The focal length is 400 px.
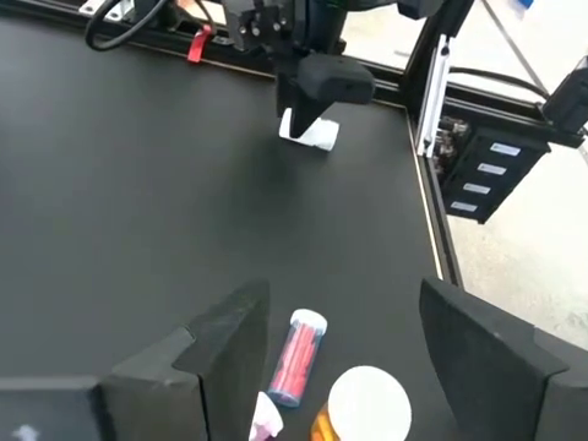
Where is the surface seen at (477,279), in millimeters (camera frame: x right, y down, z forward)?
(675, 219, 1427)

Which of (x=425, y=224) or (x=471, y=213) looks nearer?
(x=425, y=224)

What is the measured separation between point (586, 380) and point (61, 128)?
445mm

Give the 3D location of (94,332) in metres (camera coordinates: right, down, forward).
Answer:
(-0.135, 0.076, 0.273)

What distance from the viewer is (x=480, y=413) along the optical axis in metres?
0.073

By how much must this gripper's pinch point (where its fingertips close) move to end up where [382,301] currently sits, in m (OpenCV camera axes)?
(0.061, 0.049, 0.227)

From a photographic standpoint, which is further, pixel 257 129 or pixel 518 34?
pixel 518 34

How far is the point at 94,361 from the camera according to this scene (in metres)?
0.260

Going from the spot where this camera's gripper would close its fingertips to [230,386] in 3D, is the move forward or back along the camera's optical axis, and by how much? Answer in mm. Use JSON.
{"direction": "back", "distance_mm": 38}

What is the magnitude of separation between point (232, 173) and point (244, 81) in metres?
0.173

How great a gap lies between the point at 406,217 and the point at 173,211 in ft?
0.754

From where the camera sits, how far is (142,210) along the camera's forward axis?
1.139 ft

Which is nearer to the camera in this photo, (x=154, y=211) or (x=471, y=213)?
(x=154, y=211)

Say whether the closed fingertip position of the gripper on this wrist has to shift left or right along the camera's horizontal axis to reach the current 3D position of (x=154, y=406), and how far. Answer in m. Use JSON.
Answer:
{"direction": "left", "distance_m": 0.030}

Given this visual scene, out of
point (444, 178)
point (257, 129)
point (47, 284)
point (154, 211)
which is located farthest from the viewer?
point (444, 178)

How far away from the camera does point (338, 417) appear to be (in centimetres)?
20.6

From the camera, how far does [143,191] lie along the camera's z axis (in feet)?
1.183

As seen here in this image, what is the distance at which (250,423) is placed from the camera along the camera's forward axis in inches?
3.38

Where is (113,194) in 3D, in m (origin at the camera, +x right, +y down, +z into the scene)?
(-0.157, -0.023, 0.353)

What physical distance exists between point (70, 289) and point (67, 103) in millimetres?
225

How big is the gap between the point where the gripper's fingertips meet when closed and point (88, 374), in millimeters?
220

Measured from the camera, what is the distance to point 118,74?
0.467 metres

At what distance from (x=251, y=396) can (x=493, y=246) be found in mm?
1688

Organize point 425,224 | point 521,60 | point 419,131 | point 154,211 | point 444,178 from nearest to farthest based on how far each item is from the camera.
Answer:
point 154,211, point 425,224, point 419,131, point 444,178, point 521,60

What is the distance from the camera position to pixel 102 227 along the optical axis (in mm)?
328

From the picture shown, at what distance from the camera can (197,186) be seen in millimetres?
378

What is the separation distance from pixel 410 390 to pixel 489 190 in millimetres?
462
